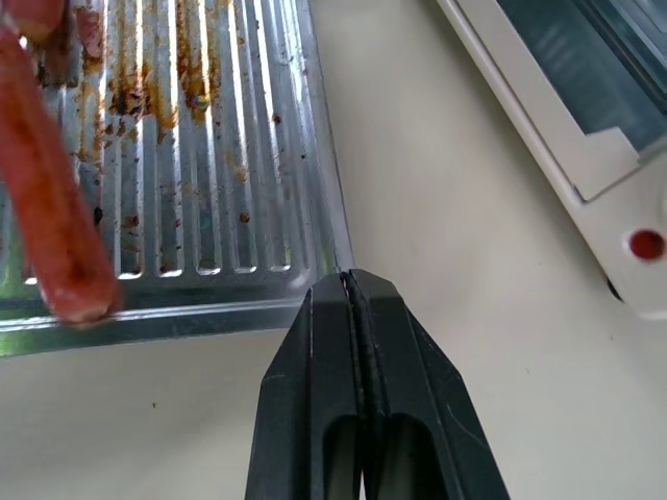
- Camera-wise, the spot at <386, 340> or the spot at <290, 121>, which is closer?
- the spot at <386, 340>
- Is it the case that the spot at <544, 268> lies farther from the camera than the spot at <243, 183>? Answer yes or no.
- yes
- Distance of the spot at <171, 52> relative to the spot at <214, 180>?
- 2.4 inches
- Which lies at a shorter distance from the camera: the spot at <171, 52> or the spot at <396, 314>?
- the spot at <396, 314>
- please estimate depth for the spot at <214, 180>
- 6.1 inches
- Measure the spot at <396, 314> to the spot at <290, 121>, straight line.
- 4.8 inches
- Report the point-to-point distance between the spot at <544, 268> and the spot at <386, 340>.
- 6.3 inches
